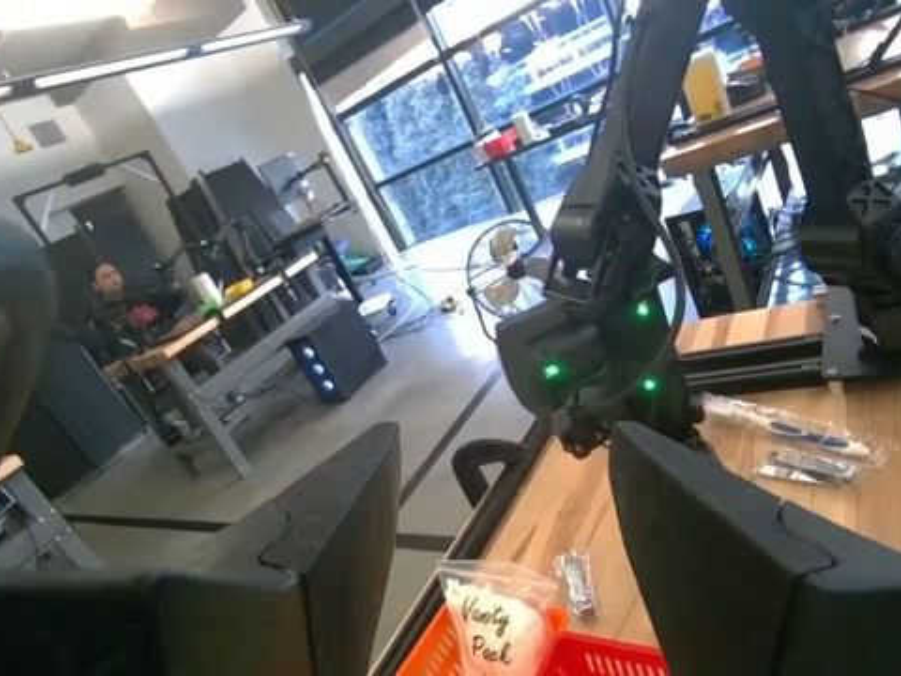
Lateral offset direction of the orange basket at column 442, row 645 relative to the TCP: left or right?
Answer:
left
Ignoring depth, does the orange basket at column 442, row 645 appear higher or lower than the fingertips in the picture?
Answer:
lower
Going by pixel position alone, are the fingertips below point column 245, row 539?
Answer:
no
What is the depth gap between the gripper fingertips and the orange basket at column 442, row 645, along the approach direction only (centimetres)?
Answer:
27
